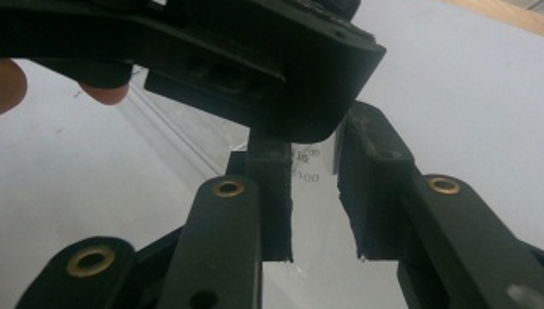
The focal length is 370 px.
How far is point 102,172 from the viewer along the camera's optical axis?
0.768ft

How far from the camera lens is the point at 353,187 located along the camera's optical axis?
0.09 metres

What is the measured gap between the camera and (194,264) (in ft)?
0.18

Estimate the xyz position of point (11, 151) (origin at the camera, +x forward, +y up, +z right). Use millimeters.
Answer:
(248, 2, -171)

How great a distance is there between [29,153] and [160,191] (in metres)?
0.10

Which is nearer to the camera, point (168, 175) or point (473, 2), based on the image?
point (168, 175)

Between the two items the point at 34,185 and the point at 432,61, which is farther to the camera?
the point at 432,61

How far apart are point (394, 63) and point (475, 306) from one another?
28.9cm

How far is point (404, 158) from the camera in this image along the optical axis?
0.07 m

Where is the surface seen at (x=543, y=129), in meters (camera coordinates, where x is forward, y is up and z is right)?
(0.251, 0.017, 0.192)

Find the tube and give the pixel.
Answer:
(307,167)

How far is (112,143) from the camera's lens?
0.823ft

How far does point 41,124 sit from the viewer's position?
265mm

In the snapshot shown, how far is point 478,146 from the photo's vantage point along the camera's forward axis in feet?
0.79

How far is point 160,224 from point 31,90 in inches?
6.92

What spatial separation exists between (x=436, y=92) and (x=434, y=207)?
0.24 m

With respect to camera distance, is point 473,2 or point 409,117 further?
point 473,2

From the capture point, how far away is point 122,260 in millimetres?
58
